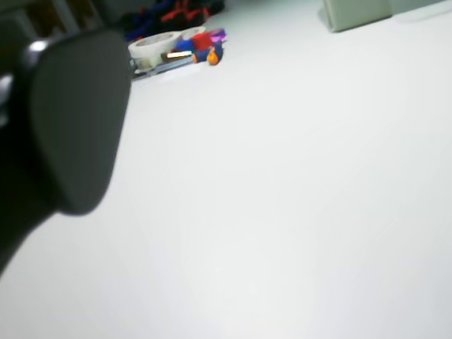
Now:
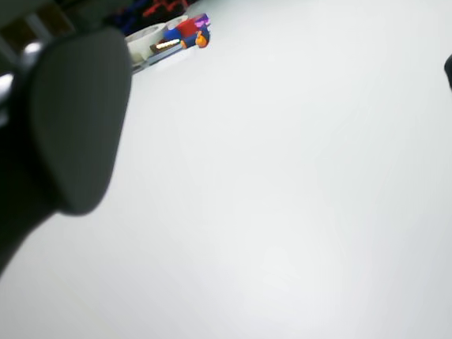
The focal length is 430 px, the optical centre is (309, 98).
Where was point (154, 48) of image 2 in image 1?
[164, 57]
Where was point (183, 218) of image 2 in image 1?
[147, 264]
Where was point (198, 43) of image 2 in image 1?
[209, 60]
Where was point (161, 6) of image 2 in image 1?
[181, 13]
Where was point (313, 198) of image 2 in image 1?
[294, 277]
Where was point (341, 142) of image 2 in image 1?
[338, 211]
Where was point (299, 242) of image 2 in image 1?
[267, 334]
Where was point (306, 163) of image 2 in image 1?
[295, 228]
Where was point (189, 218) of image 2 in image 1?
[153, 266]
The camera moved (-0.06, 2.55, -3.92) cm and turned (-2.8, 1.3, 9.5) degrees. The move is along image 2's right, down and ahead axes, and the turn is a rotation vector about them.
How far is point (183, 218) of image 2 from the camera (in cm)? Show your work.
In image 1: (147, 264)
Lens distortion: small
Corrected for the turn = (147, 264) rotated by (2.8, -1.3, -9.5) degrees = (167, 266)
Parallax in y = 266 - 218 = 48 px
Pixels from centre = 266 - 98 = 168 px
Depth = (focal length × move down - pixels from centre × move ahead) / parallax = (430 × 2.55 - 168 × (-3.92)) / 48 = (1096.5 - (-658.56)) / 48 = 1755.06 / 48 = 36.6 cm
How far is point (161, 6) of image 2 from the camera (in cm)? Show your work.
In image 1: (181, 13)
Lens distortion: small
Corrected for the turn = (181, 13) rotated by (2.8, -1.3, -9.5) degrees = (155, 14)
Parallax in y = 14 - 6 = 8 px, too small to triangulate
Estimated depth ≈ 113.2 cm
